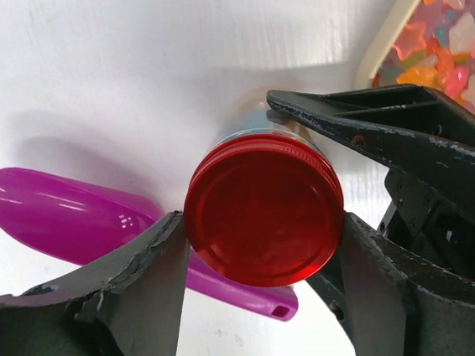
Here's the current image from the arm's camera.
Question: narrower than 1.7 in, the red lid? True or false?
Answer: false

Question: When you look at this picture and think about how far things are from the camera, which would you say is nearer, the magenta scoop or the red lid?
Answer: the red lid

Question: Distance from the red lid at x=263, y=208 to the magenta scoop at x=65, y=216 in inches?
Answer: approx. 6.5 in

